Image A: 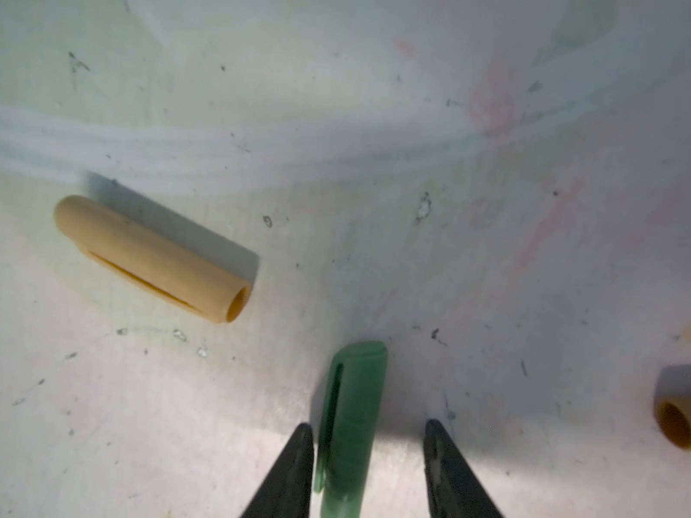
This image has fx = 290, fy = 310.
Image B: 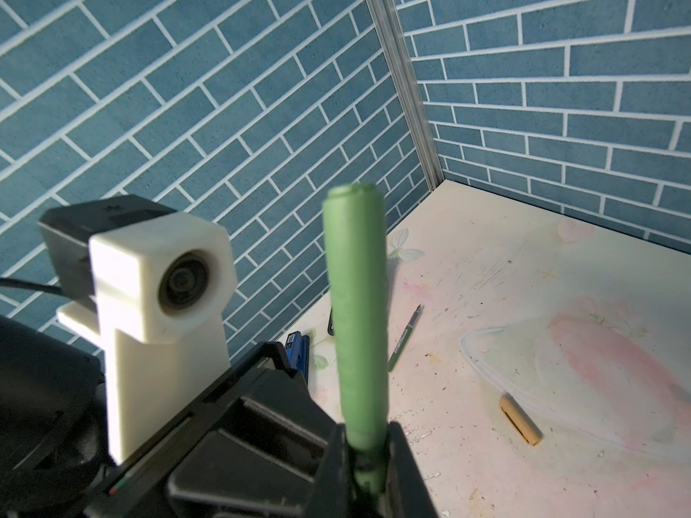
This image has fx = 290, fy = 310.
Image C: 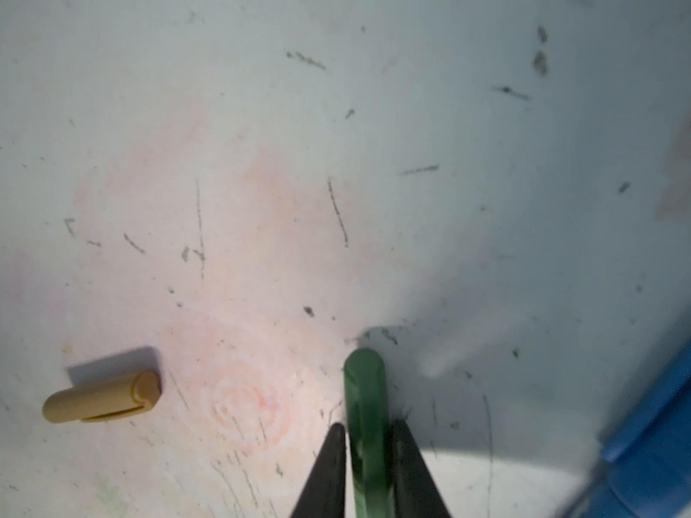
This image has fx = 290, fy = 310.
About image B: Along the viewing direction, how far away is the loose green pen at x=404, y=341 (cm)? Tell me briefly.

The loose green pen at x=404, y=341 sits about 49.1 centimetres away.

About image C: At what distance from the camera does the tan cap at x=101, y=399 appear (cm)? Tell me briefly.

It's roughly 11.9 centimetres from the lens.

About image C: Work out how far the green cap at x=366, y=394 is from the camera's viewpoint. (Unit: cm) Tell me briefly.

The green cap at x=366, y=394 sits about 8.3 centimetres away.

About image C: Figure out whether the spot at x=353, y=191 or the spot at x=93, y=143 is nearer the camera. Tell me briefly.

The closer one is the spot at x=353, y=191.

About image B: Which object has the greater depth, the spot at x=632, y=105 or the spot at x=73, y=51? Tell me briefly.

The spot at x=73, y=51 is further away.

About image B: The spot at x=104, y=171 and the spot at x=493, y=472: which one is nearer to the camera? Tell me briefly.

It looks like the spot at x=493, y=472 is nearer.

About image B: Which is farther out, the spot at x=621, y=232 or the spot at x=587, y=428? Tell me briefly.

The more distant is the spot at x=621, y=232.

